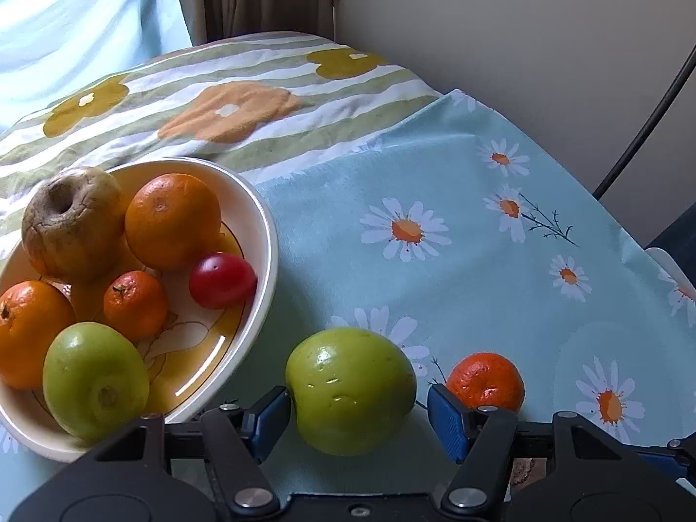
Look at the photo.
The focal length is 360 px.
(1) Project the centers of the wrinkled brown apple near column 73, row 220 and the red tomato near column 221, row 282 onto the image's horizontal axis. Which end of the resulting interval, right or left, comes from the red tomato near column 221, row 282? Answer in JSON.
Solution: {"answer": "right"}
(2) If a robot that mixes up left and right were told to grab the one on the right in this view, which of the green apple near column 351, row 381 or the red tomato near column 221, row 282 would it grab? Answer in JSON.
Solution: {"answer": "the red tomato"}
(3) Suppose the robot spins its wrist half a turn around the camera's viewing axis. Would the wrinkled brown apple near column 73, row 220 then appear left or right of the green apple near column 351, row 381? Answer in JSON.
Solution: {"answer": "right"}
